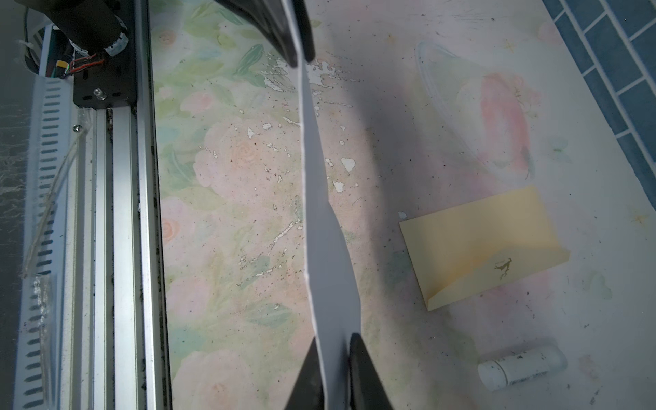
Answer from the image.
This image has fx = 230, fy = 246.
What advance is still needed to bring the fingertips level with the white glue stick at (522, 367)? Give it in centimetres. Answer in a sentence. Don't guess: give 'none' if it isn't shown. Projected onto the approach axis, the distance from the fingertips to the white glue stick at (522, 367) comes to 9.9 cm.
By how much, and which way, is the yellow envelope at (486, 245) off to the side of the gripper? Give it in centimetres. Answer in a sentence. Don't guess: give 'none' if it isn't shown. The left/right gap between the gripper fingers and the yellow envelope at (486, 245) measures 21.4 cm to the right.
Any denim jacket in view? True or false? false
